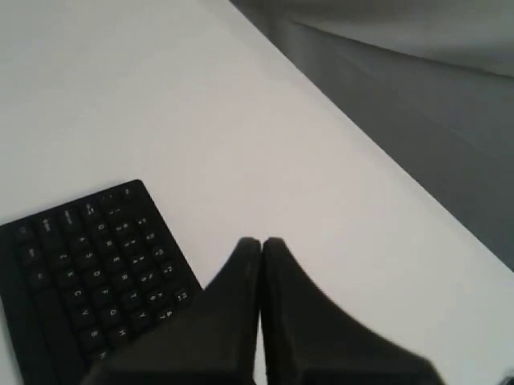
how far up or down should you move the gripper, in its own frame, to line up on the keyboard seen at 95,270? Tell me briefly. Move 122 mm down.
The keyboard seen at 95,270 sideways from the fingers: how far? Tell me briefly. 139 mm left, approximately.
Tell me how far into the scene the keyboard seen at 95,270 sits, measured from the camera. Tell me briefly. It's about 344 mm away.
